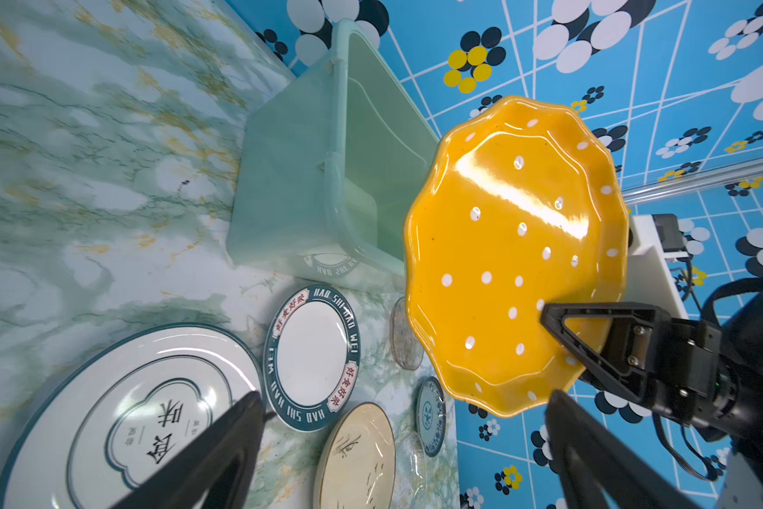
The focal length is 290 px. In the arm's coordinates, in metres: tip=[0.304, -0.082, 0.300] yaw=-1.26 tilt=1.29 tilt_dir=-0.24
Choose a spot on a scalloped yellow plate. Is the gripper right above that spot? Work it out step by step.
Scalloped yellow plate: pixel (516, 228)
Spot straight below the gripper: (67, 409)
Error right in the picture ≈ 0.102 m
Error up in the picture ≈ 0.104 m
Picture right, in the arm's axes = (cos(yaw), sin(yaw)) = (cos(-1.26), sin(-1.26)) = (0.306, -0.952)
Picture up, in the arm's axes = (-sin(yaw), cos(yaw)) = (0.952, 0.306)
Move = error right * picture right + error up * picture up = 0.102 * (0.306, -0.952) + 0.104 * (0.952, 0.306) = (0.130, -0.065) m
Target = tip + move = (0.304, -0.082) + (0.130, -0.065) = (0.434, -0.147) m
Length of the move = sqrt(0.130^2 + (-0.065)^2) = 0.145 m
Lined up (within 0.02 m)? 0.145 >= 0.02, so no
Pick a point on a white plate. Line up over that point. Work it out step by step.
White plate: pixel (149, 393)
Spot straight below the gripper: (67, 409)
Error right in the picture ≈ 0.048 m
Error up in the picture ≈ 0.011 m
Picture right, in the arm's axes = (cos(yaw), sin(yaw)) = (cos(-1.26), sin(-1.26)) = (0.306, -0.952)
Picture up, in the arm's axes = (-sin(yaw), cos(yaw)) = (0.952, 0.306)
Move = error right * picture right + error up * picture up = 0.048 * (0.306, -0.952) + 0.011 * (0.952, 0.306) = (0.025, -0.042) m
Target = tip + move = (0.304, -0.082) + (0.025, -0.042) = (0.329, -0.124) m
Length of the move = sqrt(0.025^2 + (-0.042)^2) = 0.049 m
Lined up to begin with (within 0.02 m)? 0.049 >= 0.02, so no
